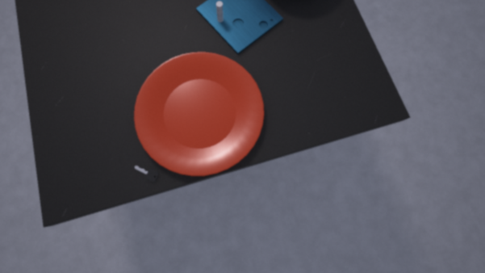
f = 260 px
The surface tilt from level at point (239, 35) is 0 deg.
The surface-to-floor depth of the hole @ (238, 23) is 0.004 meters.
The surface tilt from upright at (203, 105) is 90 deg.
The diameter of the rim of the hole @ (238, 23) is 0.026 meters.
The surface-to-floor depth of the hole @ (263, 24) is 0.005 meters.
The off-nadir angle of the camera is 13 deg.
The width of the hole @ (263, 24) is 0.020 meters.
